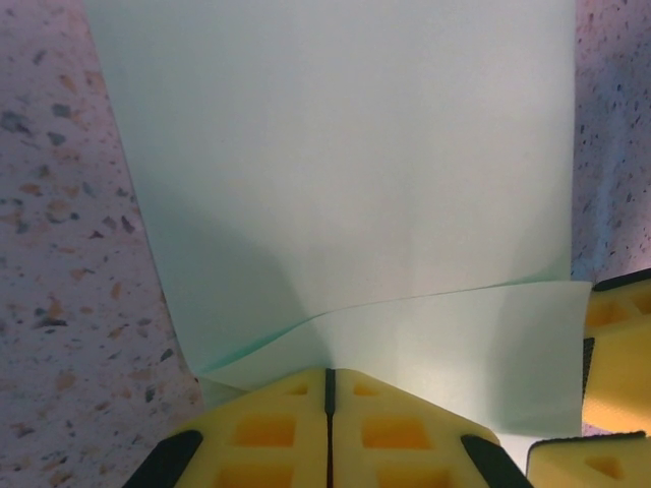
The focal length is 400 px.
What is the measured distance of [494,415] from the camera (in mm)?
112

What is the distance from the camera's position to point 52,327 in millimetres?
63

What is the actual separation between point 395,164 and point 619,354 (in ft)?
0.259

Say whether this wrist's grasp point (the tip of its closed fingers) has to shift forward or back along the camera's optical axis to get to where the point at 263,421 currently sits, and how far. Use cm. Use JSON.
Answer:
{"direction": "back", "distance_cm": 2.3}

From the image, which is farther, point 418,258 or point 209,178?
point 418,258

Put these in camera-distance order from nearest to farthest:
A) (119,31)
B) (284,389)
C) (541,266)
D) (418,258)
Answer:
(119,31), (284,389), (418,258), (541,266)

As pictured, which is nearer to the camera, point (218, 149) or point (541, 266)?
point (218, 149)

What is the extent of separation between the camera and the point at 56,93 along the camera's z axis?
55mm

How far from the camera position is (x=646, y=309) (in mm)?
108

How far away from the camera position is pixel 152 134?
6.3 cm

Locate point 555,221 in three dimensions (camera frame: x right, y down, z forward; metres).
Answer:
(0.074, -0.007, 0.126)

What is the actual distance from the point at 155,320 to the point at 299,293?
0.029 m

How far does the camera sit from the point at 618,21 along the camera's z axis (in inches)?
4.58

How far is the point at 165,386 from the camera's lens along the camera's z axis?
75mm

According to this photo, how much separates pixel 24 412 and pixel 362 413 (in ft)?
0.183

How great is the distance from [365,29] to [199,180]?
4.3 cm

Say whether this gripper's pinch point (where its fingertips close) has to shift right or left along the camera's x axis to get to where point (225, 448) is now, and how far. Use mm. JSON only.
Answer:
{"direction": "left", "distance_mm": 16}

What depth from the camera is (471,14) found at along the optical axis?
87mm

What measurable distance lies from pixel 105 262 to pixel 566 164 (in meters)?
0.127

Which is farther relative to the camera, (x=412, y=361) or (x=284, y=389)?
(x=412, y=361)

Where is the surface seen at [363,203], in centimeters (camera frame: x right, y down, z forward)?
(0.8, -0.9, 8.6)

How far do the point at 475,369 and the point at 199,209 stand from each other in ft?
0.305

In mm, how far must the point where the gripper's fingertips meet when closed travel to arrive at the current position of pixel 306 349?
13

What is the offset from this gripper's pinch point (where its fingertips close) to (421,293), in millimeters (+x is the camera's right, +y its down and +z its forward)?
(24, -21, 10)

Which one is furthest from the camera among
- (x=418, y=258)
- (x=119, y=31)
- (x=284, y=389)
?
(x=418, y=258)

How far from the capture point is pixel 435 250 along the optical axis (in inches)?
3.99

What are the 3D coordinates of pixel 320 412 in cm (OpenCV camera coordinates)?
(-0.1, 3.0, 6.9)
